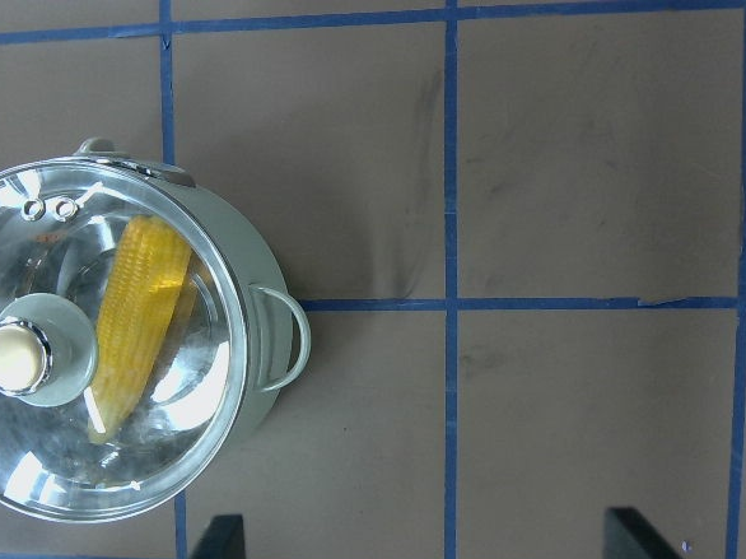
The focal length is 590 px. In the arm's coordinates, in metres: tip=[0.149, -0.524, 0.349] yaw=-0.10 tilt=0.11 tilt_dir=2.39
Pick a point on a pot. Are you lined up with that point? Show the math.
Pot: at (261, 371)
Spot straight below the gripper: (428, 363)
Gap right in the image ≈ -0.112 m
Gap up in the image ≈ 0.010 m
Image right, in the arm's axes = (cos(yaw), sin(yaw)) = (cos(-0.10), sin(-0.10)) = (0.995, -0.100)
Image up, in the arm's axes = (-sin(yaw), cos(yaw)) = (0.100, 0.995)
Move = gap right × image right + gap up × image up = -0.112 × (0.995, -0.100) + 0.010 × (0.100, 0.995) = (-0.110, 0.021) m
Goal = tip + move = (0.149, -0.524) + (-0.110, 0.021) = (0.039, -0.503) m
Length of the move = √((-0.110)² + 0.021²) = 0.112 m
Lined up (within 0.02 m)? 0.112 ≥ 0.02, so no
